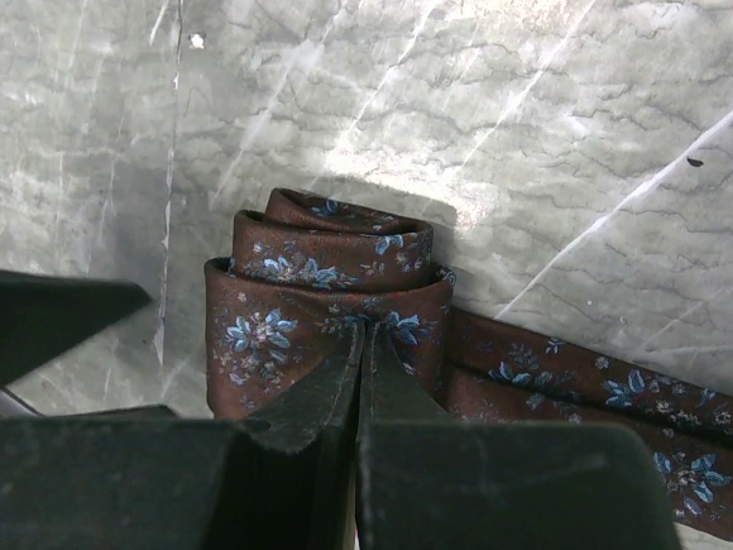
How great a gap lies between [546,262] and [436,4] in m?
0.079

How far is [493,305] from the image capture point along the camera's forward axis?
156 millimetres

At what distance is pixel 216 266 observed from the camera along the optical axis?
167mm

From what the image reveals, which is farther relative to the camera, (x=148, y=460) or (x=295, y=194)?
(x=295, y=194)

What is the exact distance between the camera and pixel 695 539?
150 millimetres

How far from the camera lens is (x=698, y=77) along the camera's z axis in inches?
4.45

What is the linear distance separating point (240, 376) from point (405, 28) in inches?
4.49

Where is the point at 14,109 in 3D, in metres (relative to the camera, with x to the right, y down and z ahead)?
(-0.164, -0.077, 0.234)

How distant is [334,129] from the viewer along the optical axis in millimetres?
161

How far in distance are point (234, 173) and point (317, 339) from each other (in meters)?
0.077

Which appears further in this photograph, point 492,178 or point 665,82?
point 492,178

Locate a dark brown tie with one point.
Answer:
(330, 309)

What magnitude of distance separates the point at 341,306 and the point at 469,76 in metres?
0.074

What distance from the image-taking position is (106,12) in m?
0.189

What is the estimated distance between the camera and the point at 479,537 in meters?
0.029

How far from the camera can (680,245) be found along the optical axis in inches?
4.96

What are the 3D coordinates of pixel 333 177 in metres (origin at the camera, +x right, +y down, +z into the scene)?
(-0.011, -0.033, 0.167)

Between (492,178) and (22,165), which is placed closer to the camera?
(492,178)
